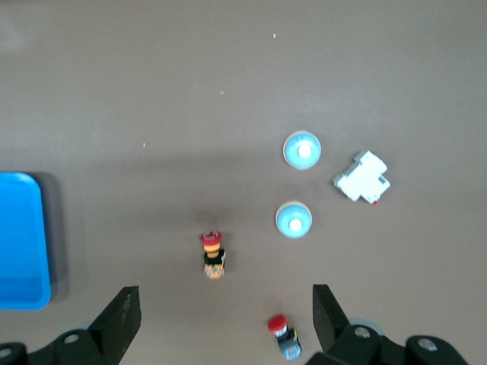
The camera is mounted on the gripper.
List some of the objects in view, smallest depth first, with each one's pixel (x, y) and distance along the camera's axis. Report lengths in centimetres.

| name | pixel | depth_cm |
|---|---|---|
| blue round container | [301, 150] | 47.6 |
| white toy vehicle | [364, 179] | 48.1 |
| blue round container | [294, 220] | 50.2 |
| toy figure | [214, 256] | 52.7 |
| toy figure | [288, 343] | 54.1 |
| blue plastic tray | [24, 278] | 57.9 |

